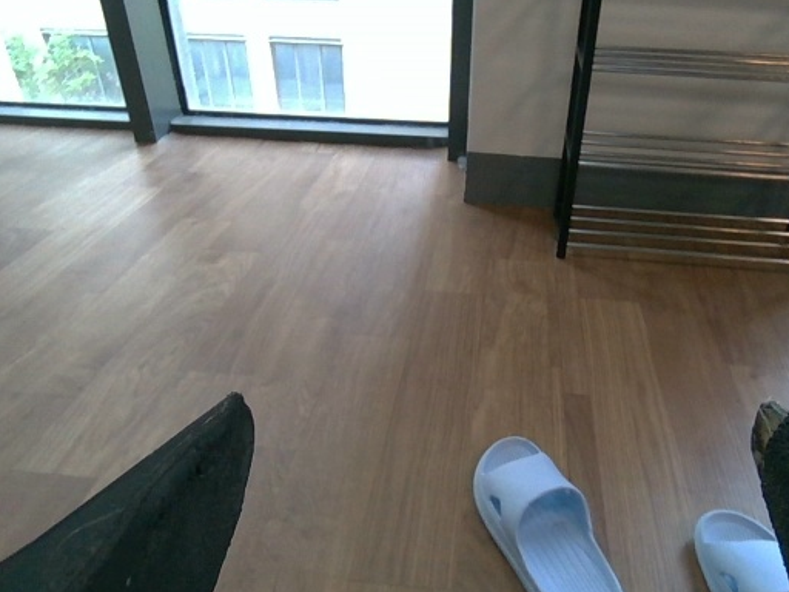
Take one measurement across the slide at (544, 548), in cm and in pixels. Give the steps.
True size ~ 9.5 cm
Opposite edges: (513, 568), (591, 518)
Size in pixels = sqrt((591 - 513)**2 + (568 - 518)**2) = 93 px
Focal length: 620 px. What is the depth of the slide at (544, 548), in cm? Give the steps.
Distance from the camera = focal length * true size / size in pixels = 620 * 9.5 / 93 = 63.3 cm
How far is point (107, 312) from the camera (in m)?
0.998
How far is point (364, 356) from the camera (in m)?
0.891
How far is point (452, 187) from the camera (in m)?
1.392
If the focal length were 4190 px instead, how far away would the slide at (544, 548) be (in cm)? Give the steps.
Distance from the camera = focal length * true size / size in pixels = 4190 * 9.5 / 93 = 428.0 cm
